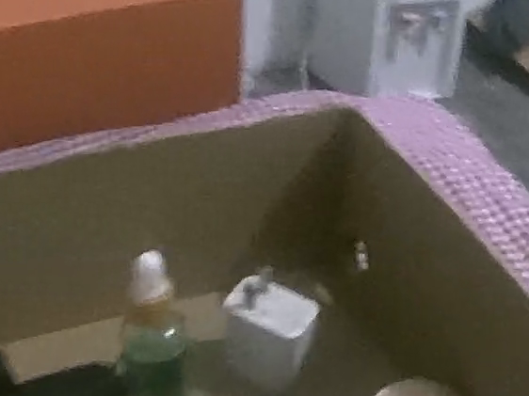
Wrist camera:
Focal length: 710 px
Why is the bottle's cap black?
The bottle's cap is actually white, not black.

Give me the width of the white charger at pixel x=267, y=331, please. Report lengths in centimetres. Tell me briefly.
5 cm, roughly.

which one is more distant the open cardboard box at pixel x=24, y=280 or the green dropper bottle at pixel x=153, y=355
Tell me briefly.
Probably the open cardboard box.

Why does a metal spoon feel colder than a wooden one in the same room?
Metal conducts heat away from your hand faster than wood does.

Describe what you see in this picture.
An open brown box with a few small items inside takes up most of the blurry view. Pink textured material runs along its outer edge, with a large orange surface and some pale objects behind it.

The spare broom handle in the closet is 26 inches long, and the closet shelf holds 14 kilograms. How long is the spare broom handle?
26 inches

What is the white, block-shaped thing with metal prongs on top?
It looks like a plug-in charger or power adapter.

